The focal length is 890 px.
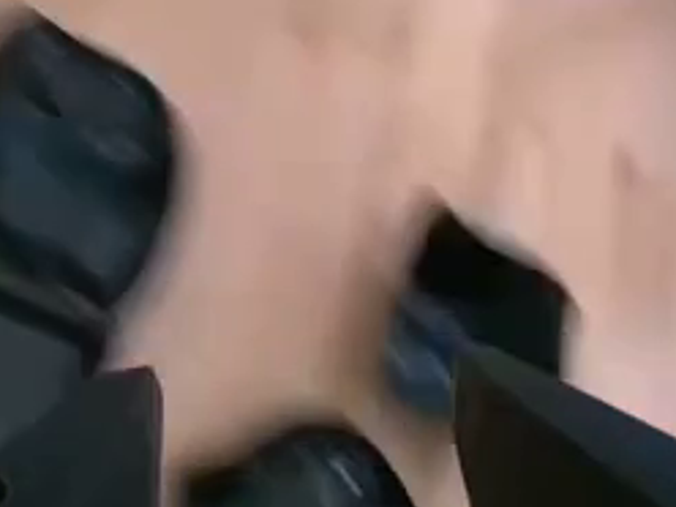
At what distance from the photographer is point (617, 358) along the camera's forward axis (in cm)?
43.8

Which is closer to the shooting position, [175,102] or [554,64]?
[175,102]

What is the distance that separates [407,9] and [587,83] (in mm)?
123

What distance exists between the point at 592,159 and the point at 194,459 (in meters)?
0.281

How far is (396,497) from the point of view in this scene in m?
0.311

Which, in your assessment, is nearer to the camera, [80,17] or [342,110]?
[80,17]

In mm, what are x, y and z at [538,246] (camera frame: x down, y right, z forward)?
(-4, 92, 432)

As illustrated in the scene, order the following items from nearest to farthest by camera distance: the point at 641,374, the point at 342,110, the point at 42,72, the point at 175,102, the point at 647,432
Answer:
the point at 647,432 < the point at 42,72 < the point at 175,102 < the point at 342,110 < the point at 641,374

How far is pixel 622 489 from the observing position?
0.073 meters

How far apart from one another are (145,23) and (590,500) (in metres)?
0.303

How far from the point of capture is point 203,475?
0.294 m

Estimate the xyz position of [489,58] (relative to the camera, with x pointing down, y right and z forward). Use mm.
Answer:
(-99, 75, 459)

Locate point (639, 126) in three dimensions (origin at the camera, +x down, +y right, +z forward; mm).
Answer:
(-71, 164, 513)

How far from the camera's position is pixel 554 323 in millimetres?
372

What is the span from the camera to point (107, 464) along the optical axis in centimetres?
7.5

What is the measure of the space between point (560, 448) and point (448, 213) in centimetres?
29.9

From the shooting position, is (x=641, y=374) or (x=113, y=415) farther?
(x=641, y=374)

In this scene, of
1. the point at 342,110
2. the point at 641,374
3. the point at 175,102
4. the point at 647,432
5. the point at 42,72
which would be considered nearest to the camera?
the point at 647,432

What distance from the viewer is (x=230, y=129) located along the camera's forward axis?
0.349 m

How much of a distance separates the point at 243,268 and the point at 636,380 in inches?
8.39

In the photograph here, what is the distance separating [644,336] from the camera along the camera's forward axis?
455 mm

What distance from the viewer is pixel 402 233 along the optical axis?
385 millimetres

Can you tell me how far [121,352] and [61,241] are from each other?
1.69 inches
